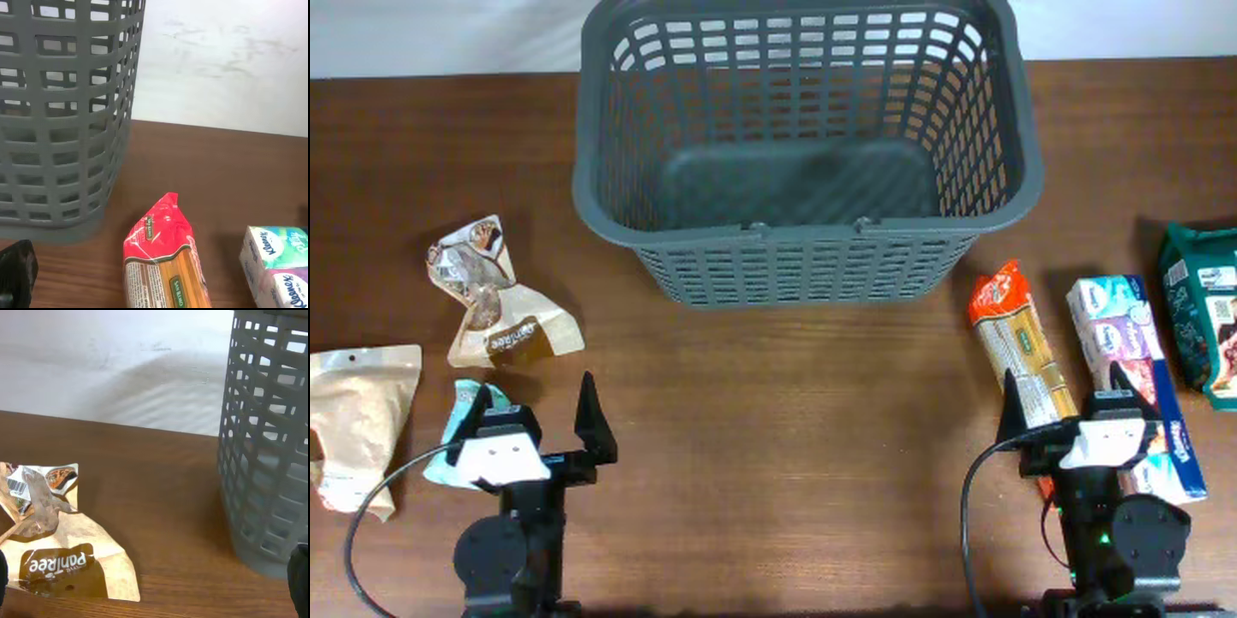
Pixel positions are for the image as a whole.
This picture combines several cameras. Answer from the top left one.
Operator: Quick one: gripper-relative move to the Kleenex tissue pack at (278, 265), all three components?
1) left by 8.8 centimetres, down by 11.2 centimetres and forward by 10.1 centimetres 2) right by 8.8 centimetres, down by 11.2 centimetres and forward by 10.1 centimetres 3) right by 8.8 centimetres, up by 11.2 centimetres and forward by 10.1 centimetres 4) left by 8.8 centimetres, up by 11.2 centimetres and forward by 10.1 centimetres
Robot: 2
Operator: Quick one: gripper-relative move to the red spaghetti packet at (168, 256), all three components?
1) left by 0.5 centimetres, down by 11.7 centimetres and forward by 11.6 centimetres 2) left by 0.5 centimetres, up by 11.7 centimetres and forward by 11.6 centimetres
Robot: 1
